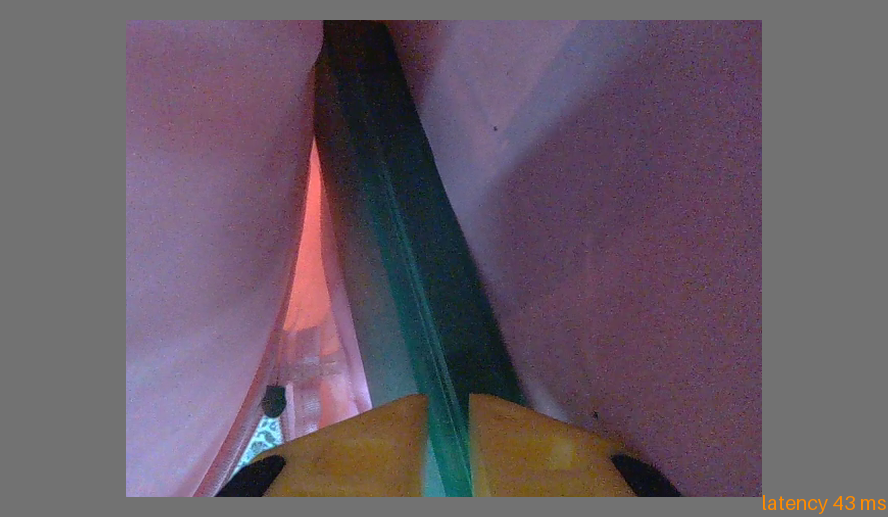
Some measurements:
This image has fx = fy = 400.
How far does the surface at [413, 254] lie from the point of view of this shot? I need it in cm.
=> 10.0 cm.
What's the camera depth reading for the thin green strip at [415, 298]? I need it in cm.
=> 9.8 cm.
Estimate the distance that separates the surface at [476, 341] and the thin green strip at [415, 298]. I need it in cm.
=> 1.8 cm.
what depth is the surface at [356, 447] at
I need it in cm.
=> 6.7 cm.
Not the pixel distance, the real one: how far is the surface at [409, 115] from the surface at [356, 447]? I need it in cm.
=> 8.9 cm.
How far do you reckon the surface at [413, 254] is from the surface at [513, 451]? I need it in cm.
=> 5.1 cm.
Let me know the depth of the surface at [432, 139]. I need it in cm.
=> 11.3 cm.
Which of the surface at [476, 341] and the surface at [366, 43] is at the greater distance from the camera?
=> The surface at [366, 43].
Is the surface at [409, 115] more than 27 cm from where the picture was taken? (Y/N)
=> N.
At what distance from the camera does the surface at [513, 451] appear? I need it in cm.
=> 6.6 cm.
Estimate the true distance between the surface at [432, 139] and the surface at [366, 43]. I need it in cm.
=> 3.9 cm.
